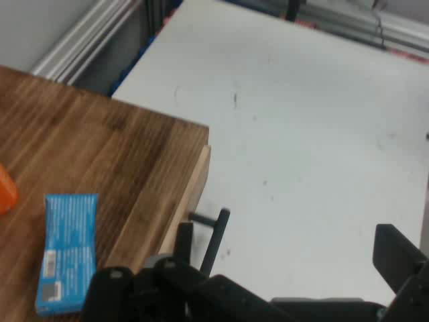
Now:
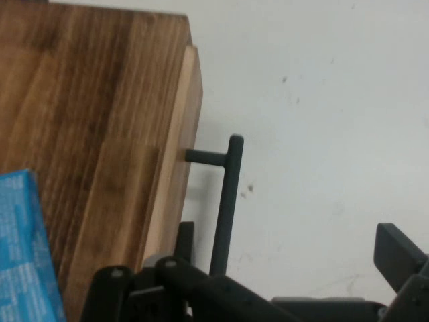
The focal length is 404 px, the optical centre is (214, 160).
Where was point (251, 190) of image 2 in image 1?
[228, 255]
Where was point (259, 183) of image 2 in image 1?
[235, 247]
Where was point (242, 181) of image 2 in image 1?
[223, 245]
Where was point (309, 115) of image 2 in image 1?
[277, 209]
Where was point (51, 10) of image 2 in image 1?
[124, 107]
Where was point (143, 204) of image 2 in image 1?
[160, 233]
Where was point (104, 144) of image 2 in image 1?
[142, 192]
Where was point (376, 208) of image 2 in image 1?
[315, 283]
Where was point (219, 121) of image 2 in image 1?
[214, 201]
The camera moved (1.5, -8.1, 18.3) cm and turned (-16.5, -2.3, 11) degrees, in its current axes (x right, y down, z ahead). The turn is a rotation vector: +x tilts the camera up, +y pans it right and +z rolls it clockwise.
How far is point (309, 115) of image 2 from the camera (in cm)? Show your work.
Match in image 1: (277, 209)
Lens distortion: small
With the camera's turn undone = (277, 209) rotated by (16.5, 2.3, -11) degrees = (292, 78)
Parallax in y = 78 - 115 = -37 px
Pixels from centre = 78 - 160 = -82 px
Depth = (focal length × move down - pixels from centre × move ahead) / parallax = (404 × (-8.1) - (-82) × 18.3) / (-37) = (-3272.4 - (-1500.6)) / (-37) = -1771.8 / (-37) = 47.9 cm
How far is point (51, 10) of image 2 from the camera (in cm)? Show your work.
Match in image 1: (124, 107)
Lens distortion: small
With the camera's turn undone = (124, 107) rotated by (16.5, 2.3, -11) degrees = (114, 1)
Parallax in x = 114 - 51 = 63 px
Pixels from centre = 114 - 214 = -100 px
Depth = (focal length × move right - pixels from centre × move ahead) / parallax = (404 × 1.5 - (-100) × 18.3) / 63 = (606 - (-1830)) / 63 = 2436 / 63 = 38.7 cm
